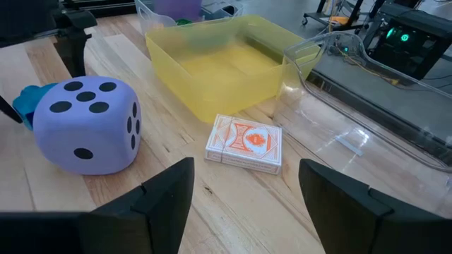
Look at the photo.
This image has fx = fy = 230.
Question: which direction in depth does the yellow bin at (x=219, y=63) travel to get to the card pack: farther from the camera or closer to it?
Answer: Closer.

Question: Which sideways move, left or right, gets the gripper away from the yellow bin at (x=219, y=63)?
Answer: Right.

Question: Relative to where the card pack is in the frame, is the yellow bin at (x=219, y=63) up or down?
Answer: Up.

